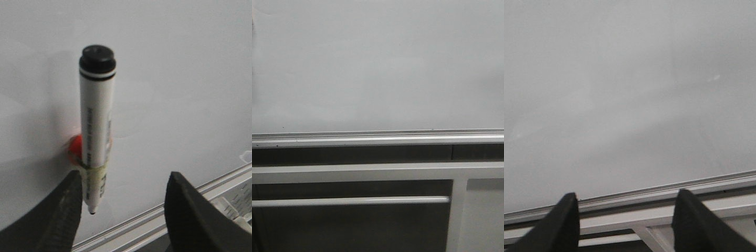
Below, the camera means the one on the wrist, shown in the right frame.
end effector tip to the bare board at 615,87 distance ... 0.128 metres.
